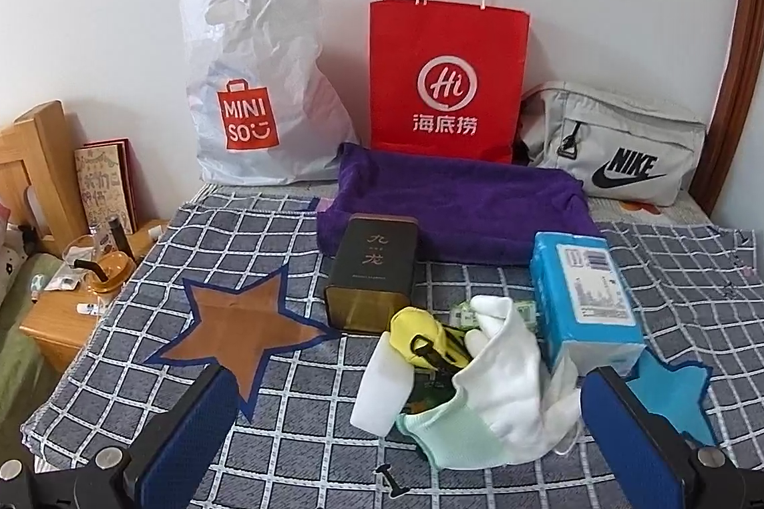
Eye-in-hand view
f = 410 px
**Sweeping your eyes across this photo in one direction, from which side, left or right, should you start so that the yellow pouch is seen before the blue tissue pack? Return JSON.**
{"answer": "left"}

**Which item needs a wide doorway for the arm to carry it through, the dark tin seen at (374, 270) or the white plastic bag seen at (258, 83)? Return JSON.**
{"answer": "the white plastic bag"}

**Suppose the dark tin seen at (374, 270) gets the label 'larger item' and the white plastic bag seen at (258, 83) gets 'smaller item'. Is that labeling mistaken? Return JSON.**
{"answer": "yes"}

